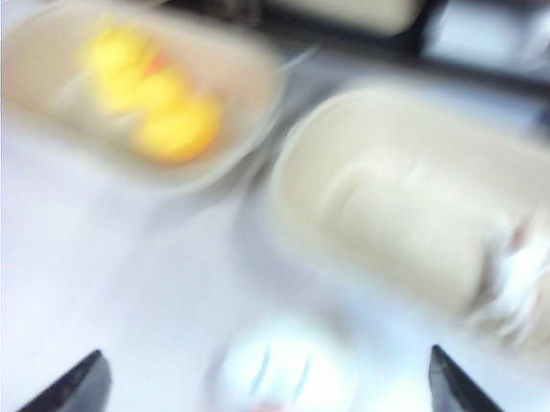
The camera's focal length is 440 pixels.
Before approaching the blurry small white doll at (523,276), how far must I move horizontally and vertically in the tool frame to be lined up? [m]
Move the gripper 0.12 m right and 0.08 m down.
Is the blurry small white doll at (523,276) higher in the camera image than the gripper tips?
Yes.
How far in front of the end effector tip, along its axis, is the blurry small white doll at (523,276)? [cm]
Roughly 11 cm.
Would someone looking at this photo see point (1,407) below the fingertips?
Yes.
